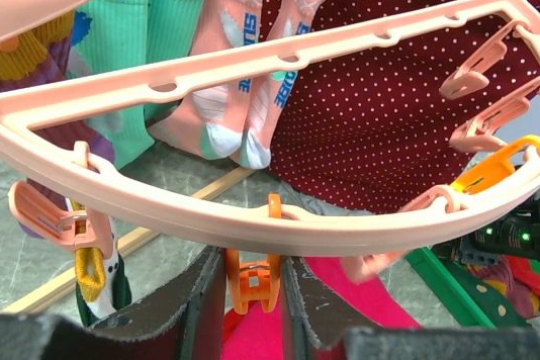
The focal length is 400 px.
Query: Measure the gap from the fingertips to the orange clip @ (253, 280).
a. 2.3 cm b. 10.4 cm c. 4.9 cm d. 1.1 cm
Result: d
